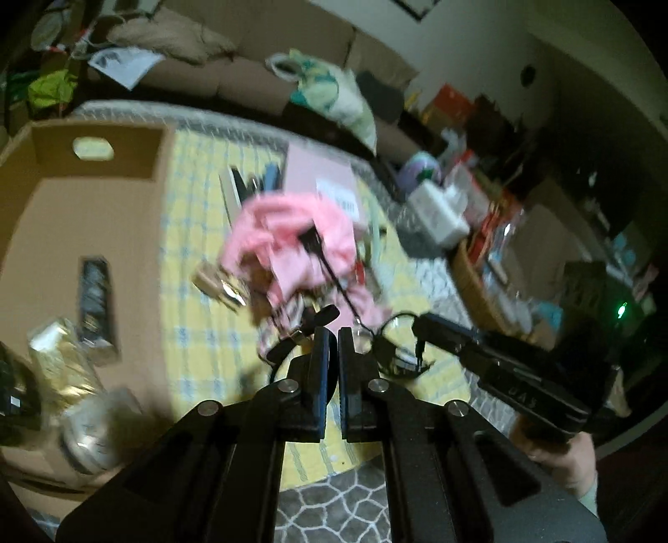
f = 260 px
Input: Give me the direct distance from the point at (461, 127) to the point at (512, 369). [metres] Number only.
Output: 2.429
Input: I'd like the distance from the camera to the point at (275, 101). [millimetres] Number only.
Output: 841
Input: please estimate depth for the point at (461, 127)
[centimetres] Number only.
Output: 185.1
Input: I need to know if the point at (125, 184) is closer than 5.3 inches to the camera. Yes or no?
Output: no
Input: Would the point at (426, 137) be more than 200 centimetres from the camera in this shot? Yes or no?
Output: no
